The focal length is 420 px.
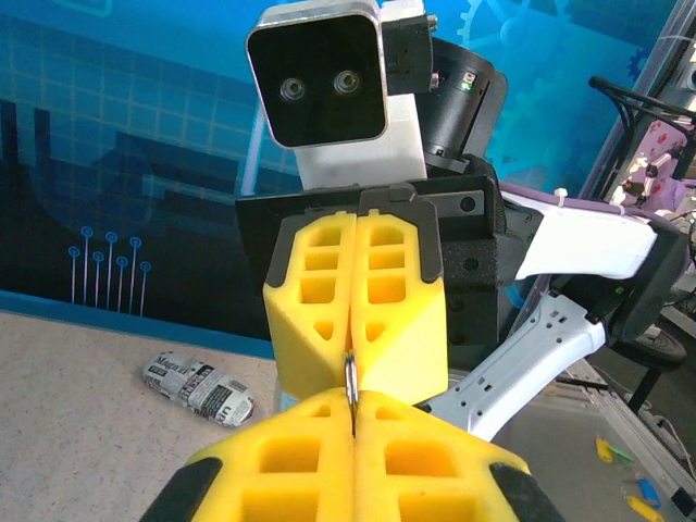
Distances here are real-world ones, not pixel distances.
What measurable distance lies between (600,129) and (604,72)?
0.266 ft

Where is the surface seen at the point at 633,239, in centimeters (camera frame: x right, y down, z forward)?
(24.5, -1.8, 36.0)

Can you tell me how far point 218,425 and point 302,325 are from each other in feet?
1.67

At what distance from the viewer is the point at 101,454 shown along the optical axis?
0.47 metres

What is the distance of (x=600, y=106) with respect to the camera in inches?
24.26

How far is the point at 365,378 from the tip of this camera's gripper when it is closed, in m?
0.008

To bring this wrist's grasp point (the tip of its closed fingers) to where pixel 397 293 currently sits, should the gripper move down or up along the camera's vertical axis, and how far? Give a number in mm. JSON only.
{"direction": "up", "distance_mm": 25}

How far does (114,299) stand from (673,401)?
2984 millimetres

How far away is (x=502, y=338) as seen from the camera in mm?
758

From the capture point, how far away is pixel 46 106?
574 millimetres

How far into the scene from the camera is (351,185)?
171mm

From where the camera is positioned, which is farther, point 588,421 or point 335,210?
point 588,421

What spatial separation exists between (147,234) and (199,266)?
3.68 inches

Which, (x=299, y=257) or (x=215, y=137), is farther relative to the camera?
(x=215, y=137)

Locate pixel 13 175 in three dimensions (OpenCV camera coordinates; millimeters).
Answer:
(-488, -124, 611)

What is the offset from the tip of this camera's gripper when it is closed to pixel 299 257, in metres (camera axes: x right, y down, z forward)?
(-0.016, -0.035, 0.035)

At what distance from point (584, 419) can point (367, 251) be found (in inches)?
33.18

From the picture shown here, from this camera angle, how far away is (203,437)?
1.732ft

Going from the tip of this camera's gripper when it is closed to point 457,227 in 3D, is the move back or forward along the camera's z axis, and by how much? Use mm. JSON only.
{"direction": "forward", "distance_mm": 74}

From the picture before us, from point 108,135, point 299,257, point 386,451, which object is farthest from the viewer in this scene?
point 108,135

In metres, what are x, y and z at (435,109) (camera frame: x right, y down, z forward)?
(0.044, -0.076, 0.213)

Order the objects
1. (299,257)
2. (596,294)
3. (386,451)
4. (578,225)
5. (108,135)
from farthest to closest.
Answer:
(108,135), (596,294), (578,225), (299,257), (386,451)

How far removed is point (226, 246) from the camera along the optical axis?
67.6 cm

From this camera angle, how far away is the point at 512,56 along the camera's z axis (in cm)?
58.0

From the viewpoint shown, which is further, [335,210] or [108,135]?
[108,135]

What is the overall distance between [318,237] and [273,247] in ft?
0.12

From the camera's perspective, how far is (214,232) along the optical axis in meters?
0.67
